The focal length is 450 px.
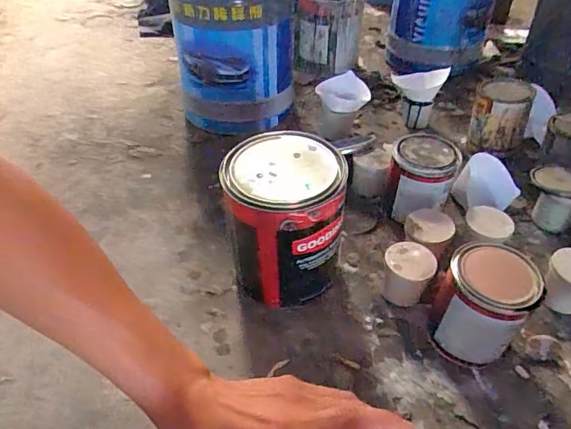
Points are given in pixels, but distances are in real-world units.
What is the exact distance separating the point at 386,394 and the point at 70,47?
1.313m

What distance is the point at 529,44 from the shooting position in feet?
3.533

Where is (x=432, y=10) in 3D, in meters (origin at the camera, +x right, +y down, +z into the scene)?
(0.334, -0.463, 1.023)

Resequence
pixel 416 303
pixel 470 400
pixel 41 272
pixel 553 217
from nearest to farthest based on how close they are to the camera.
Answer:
1. pixel 41 272
2. pixel 470 400
3. pixel 416 303
4. pixel 553 217

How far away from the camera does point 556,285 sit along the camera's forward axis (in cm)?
62.7

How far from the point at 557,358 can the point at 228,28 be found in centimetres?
75.2

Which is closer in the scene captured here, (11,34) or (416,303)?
(416,303)

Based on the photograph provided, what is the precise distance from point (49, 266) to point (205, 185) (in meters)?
0.577

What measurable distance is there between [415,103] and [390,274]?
0.446m

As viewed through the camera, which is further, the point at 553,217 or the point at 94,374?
the point at 553,217

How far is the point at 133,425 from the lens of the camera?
1.773ft

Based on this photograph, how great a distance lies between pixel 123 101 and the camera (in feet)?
3.627

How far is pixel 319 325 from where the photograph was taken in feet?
2.113

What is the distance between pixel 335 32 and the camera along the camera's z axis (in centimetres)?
114.9

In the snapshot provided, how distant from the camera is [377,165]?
0.799 meters

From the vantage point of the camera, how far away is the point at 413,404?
556 millimetres

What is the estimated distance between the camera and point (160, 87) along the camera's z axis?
3.803 feet

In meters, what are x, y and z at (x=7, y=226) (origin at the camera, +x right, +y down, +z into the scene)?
(-0.174, 0.008, 0.282)

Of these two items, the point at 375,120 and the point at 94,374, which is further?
the point at 375,120

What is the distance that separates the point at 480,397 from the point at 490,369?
0.043 meters

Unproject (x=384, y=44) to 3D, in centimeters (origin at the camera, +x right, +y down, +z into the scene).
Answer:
(28.7, -49.5, 130.7)

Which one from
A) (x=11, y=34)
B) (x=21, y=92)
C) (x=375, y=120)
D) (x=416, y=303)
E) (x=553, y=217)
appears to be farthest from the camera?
(x=11, y=34)

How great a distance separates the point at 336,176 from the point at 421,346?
0.258m
